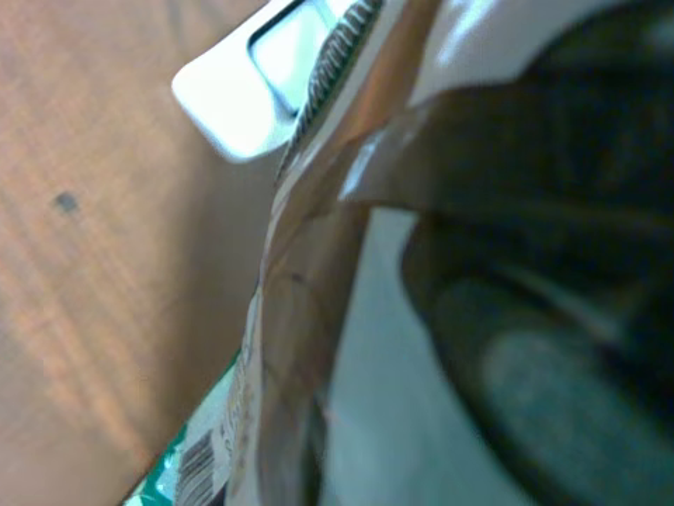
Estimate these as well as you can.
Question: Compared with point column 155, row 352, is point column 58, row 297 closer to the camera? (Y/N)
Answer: Y.

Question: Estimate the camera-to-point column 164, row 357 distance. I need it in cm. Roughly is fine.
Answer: Roughly 35 centimetres.

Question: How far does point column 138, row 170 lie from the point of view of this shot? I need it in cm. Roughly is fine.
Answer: Roughly 34 centimetres.

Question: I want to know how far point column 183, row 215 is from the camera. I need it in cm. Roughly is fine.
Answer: Roughly 36 centimetres.

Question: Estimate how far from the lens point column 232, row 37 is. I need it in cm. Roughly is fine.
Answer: Roughly 32 centimetres.

